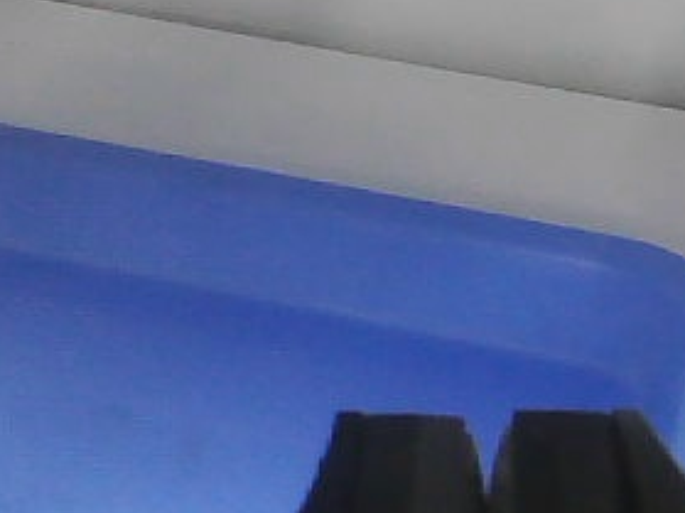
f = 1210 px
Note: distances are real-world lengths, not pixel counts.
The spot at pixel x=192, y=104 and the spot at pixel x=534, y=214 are 14.3 centimeters apart.
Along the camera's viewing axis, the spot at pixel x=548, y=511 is 11.0 centimeters out.
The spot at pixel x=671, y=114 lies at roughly 45.0 centimeters from the camera.
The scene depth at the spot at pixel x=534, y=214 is 40.1 centimeters.
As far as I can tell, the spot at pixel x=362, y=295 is 35.6 centimeters from the camera.
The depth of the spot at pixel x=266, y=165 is 42.9 centimeters.
